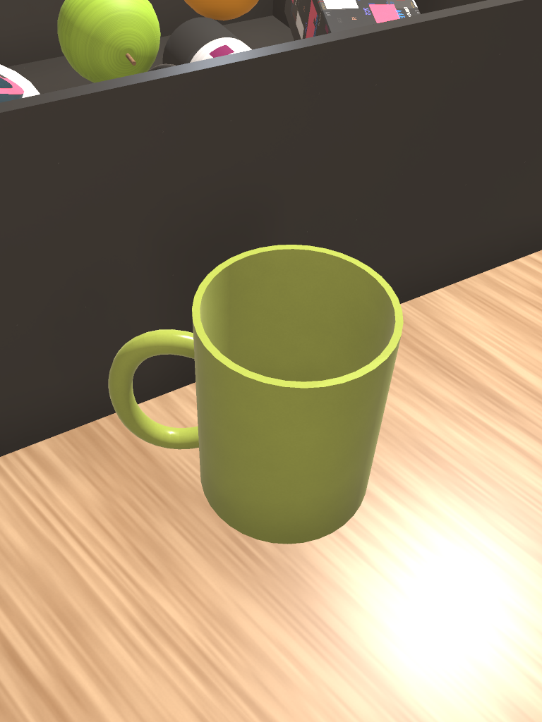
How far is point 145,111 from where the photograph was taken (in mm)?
283

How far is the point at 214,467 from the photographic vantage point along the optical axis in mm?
323

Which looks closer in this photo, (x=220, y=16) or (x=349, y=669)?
(x=349, y=669)

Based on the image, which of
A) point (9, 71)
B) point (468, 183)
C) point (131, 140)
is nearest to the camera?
point (131, 140)

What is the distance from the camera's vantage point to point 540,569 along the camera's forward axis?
1.096 feet

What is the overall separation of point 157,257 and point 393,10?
260mm

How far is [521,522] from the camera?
35.0 cm

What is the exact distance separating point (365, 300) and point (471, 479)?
0.112 m

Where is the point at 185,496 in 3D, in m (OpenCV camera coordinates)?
(-0.040, 0.063, 0.354)

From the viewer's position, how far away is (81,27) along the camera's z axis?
43.5cm

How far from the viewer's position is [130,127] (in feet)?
0.934

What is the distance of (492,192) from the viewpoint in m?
0.426

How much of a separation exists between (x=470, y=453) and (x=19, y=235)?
0.234m

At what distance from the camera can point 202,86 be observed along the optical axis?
28.9cm

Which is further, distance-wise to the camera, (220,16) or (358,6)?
(220,16)

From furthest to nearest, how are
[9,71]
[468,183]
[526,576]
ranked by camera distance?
[9,71]
[468,183]
[526,576]

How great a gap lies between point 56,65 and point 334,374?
0.437 metres

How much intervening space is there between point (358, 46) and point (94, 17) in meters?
0.193

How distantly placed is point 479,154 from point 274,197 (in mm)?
125

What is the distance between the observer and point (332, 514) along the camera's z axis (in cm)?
33.0

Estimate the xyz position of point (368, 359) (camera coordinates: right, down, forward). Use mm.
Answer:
(43, 0, 332)

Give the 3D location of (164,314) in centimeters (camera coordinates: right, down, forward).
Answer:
(-5.0, -2.2, 35.8)

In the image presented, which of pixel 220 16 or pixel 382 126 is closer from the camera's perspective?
pixel 382 126
